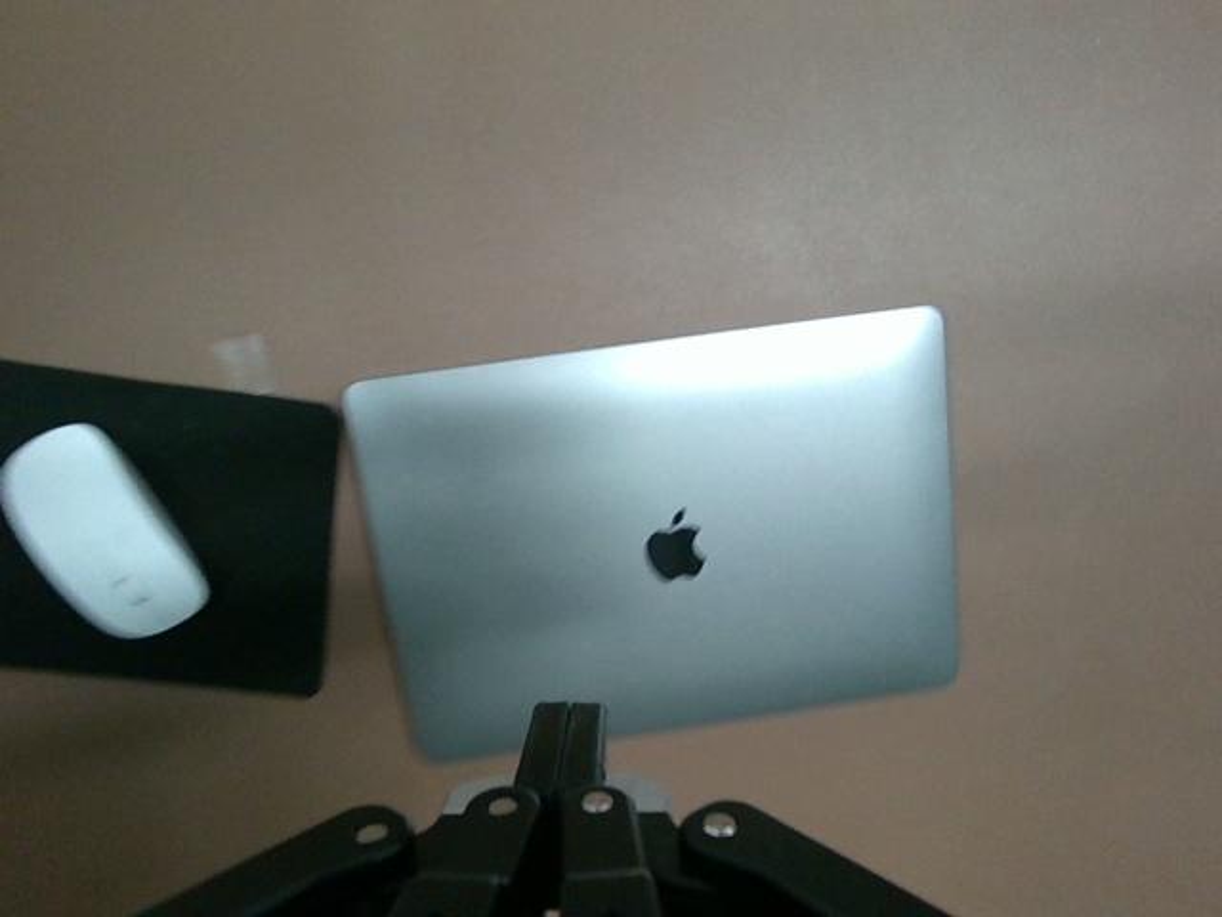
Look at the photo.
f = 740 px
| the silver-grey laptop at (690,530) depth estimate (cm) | 38.8 |
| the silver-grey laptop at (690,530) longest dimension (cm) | 30.3 |
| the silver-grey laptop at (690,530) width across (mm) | 208 |
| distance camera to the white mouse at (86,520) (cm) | 35.1 |
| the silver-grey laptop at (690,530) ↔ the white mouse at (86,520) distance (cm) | 29.4 |
